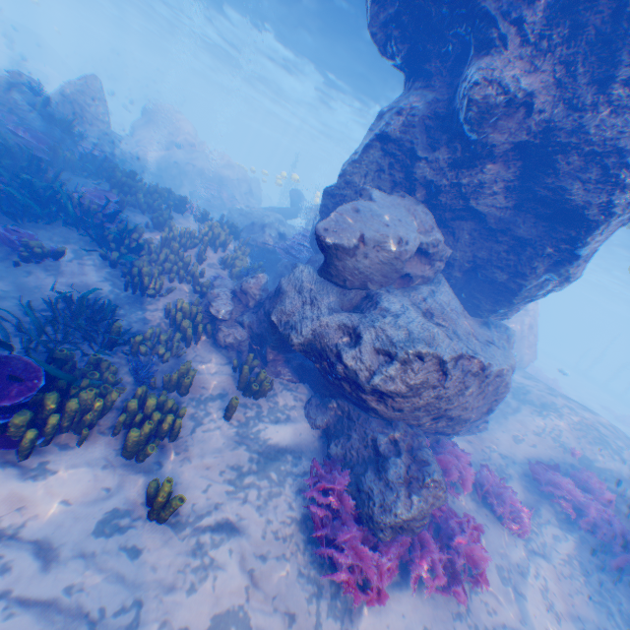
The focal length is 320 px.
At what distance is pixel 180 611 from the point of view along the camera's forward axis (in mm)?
3508

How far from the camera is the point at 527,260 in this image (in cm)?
784

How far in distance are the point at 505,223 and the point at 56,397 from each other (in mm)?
9518

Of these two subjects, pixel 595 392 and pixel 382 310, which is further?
pixel 595 392

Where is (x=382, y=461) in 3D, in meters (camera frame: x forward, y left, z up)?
(5.89, -1.26, -2.73)

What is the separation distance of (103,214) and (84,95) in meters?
11.8

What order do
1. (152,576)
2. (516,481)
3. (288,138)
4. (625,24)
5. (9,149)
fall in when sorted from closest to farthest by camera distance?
(152,576)
(625,24)
(9,149)
(516,481)
(288,138)

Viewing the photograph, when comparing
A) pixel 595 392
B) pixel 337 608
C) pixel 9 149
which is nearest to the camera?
pixel 337 608

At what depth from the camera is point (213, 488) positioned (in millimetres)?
4980

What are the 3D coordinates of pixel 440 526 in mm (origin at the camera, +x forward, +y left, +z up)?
(6480, -2582, -4344)

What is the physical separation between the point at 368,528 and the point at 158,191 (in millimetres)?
11734

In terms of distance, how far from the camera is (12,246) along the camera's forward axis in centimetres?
692

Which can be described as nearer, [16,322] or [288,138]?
[16,322]

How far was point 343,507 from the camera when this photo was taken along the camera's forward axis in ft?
17.7

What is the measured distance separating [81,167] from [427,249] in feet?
35.8

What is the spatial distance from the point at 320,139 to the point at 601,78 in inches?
1946

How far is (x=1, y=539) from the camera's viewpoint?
11.0 feet

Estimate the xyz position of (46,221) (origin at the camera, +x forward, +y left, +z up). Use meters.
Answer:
(7.95, 6.77, 2.35)

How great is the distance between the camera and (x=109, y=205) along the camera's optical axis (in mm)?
8711

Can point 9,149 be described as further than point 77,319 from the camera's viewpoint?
Yes

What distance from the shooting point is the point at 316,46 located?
66.2ft

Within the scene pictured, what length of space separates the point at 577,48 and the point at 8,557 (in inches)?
431

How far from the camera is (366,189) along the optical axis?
291 inches
